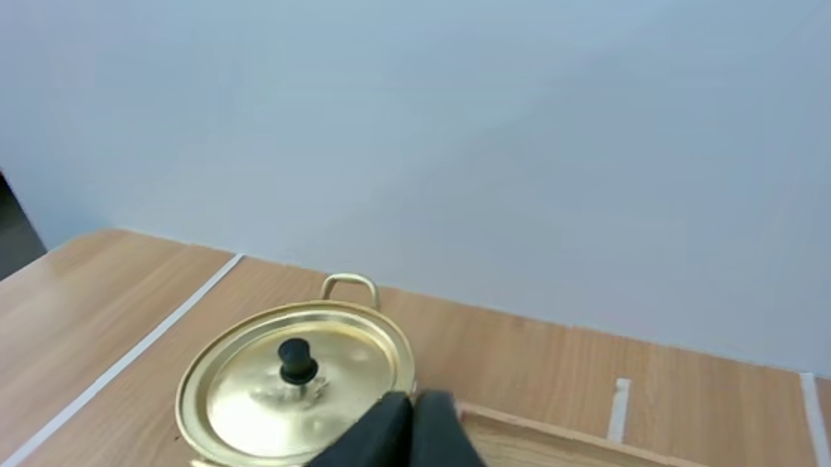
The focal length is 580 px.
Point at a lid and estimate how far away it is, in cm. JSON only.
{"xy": [279, 385], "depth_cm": 41.5}
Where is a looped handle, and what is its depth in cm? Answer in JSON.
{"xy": [336, 278], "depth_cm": 50.0}
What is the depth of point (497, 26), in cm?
43.7
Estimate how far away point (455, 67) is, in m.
0.47
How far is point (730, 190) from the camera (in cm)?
45.6
